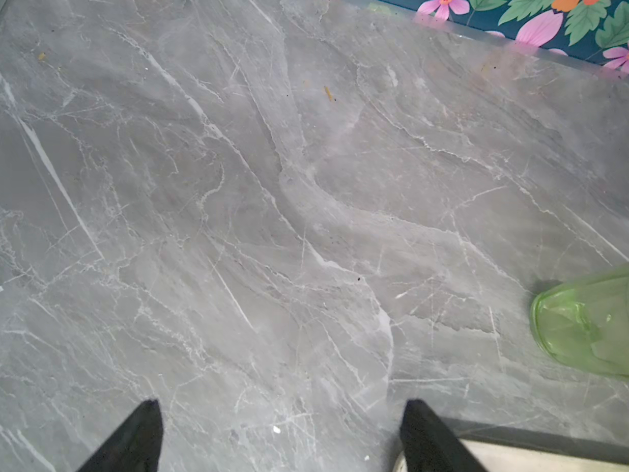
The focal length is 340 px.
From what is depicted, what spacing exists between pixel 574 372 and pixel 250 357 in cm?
28.2

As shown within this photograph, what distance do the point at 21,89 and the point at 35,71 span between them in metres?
0.021

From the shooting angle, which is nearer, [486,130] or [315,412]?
[315,412]

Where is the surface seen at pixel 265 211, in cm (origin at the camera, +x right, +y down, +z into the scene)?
(-4.4, -2.0, 29.3)

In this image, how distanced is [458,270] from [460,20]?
0.300m

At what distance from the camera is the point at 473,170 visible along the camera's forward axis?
35.5 cm

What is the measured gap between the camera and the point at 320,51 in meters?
0.352

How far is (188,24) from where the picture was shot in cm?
32.4

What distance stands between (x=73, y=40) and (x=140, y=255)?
0.203 meters

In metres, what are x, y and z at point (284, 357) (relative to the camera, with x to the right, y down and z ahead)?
(-0.024, 0.087, 0.267)

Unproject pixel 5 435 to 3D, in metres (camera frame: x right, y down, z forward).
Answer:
(-0.203, 0.122, 0.212)

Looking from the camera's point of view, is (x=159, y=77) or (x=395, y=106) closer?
(x=159, y=77)

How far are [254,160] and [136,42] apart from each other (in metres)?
0.156

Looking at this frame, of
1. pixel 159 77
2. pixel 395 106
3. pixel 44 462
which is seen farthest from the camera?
pixel 395 106

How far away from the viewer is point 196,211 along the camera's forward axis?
27.9 centimetres

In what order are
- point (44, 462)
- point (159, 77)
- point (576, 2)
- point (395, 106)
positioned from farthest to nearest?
point (576, 2)
point (395, 106)
point (159, 77)
point (44, 462)

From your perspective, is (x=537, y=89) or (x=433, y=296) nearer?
(x=433, y=296)

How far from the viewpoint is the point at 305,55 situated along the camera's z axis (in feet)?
1.136

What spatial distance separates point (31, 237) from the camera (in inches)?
9.61

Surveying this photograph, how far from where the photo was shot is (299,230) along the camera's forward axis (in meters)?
0.296

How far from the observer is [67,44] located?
290 mm

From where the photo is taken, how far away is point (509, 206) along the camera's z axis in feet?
1.160

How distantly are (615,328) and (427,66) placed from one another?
276 mm
